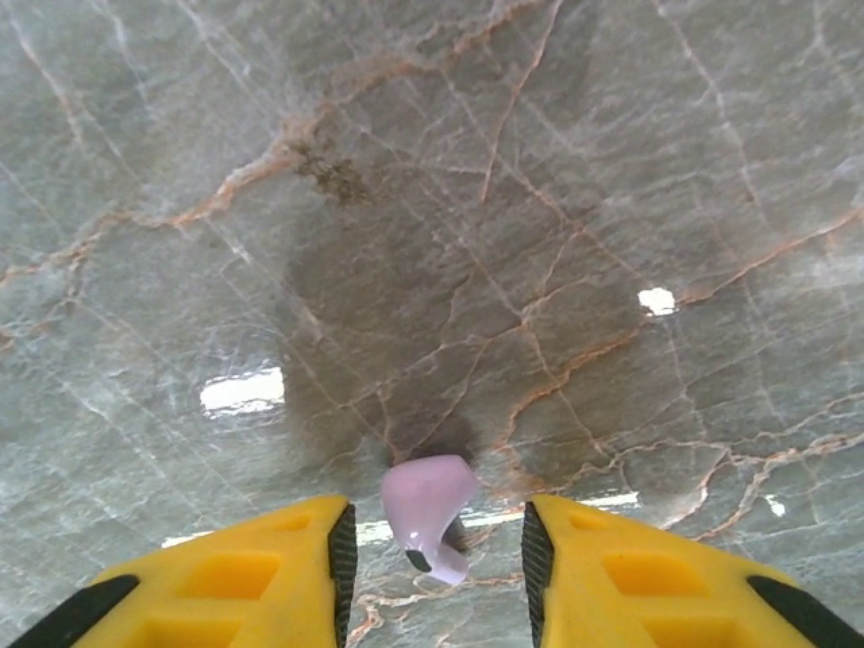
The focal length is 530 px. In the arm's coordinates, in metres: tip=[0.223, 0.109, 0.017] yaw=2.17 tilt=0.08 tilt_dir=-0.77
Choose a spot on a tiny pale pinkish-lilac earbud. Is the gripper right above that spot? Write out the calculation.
Tiny pale pinkish-lilac earbud: pixel (427, 502)
Spot straight below the gripper: (439, 518)
Offset right in the picture ≈ -0.002 m
Offset up in the picture ≈ 0.008 m
Picture right, in the arm's axes = (cos(yaw), sin(yaw)) = (cos(2.17), sin(2.17)) = (-0.564, 0.826)
Picture up, in the arm's axes = (-sin(yaw), cos(yaw)) = (-0.826, -0.564)
Move = offset right · picture right + offset up · picture up = -0.002 · (-0.564, 0.826) + 0.008 · (-0.826, -0.564) = (-0.005, -0.006) m
New position = tip + move = (0.223, 0.109) + (-0.005, -0.006) = (0.218, 0.103) m
Length of the move = √((-0.005)² + (-0.006)²) = 0.008 m
Lined up (within 0.02 m)? 0.008 < 0.02, so yes
